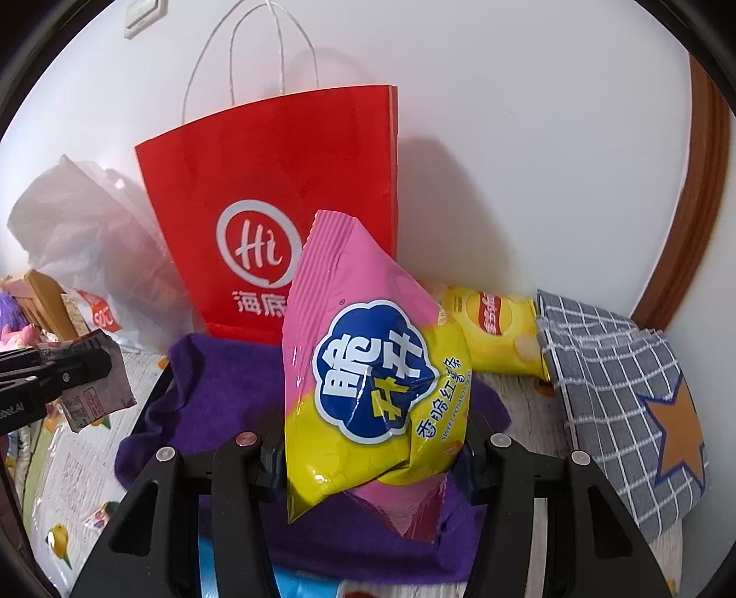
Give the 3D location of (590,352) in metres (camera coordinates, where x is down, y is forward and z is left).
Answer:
(0.050, 0.282, -0.277)

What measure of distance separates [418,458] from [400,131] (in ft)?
0.961

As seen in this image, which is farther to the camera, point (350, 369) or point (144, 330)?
point (144, 330)

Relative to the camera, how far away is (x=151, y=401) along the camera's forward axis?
23.1cm

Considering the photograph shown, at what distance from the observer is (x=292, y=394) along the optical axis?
0.250 feet

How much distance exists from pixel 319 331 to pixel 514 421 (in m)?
0.256

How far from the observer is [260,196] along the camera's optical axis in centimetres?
18.3

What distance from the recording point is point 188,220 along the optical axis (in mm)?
202

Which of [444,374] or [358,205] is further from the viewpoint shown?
[358,205]

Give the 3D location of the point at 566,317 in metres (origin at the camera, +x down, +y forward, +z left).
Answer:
(0.005, 0.315, -0.257)

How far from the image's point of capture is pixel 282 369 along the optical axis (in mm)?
296

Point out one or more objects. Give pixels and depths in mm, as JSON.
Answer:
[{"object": "red bag", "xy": [275, 207], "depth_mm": 188}]

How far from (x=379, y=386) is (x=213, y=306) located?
271 millimetres

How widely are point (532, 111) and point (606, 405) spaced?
33.5 cm

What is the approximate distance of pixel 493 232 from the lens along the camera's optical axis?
1.027 feet

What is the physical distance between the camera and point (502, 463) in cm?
6.6

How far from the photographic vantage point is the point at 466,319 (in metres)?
0.300

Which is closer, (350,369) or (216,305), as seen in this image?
(350,369)
